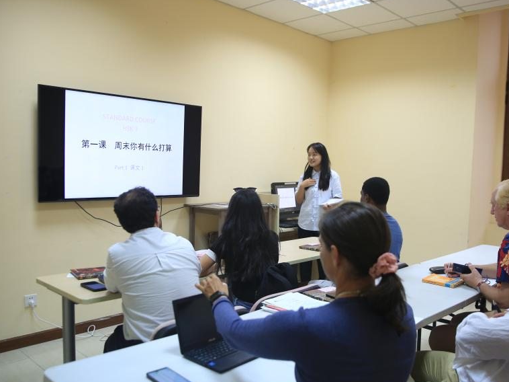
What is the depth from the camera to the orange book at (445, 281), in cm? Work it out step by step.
Edges: (423, 277), (462, 284)
True size across the view ≈ 22.7 cm
Apparent size = √((462 - 423)² + (284 - 277)²) = 40 px
Focal length ≈ 450 px
Depth = focal length × true size / apparent size = 450 × 22.7 / 40 = 255.4 cm
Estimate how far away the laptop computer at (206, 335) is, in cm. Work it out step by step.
Edges: (175, 300), (231, 369)
True size across the view ≈ 30.5 cm
Apparent size = √((231 - 175)² + (369 - 300)²) = 89 px
Depth = focal length × true size / apparent size = 450 × 30.5 / 89 = 154.2 cm
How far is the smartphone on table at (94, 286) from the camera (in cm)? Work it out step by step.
Edges: (81, 286), (104, 285)
True size across the view ≈ 12.3 cm
Apparent size = √((104 - 81)² + (286 - 285)²) = 23 px
Depth = focal length × true size / apparent size = 450 × 12.3 / 23 = 240.7 cm
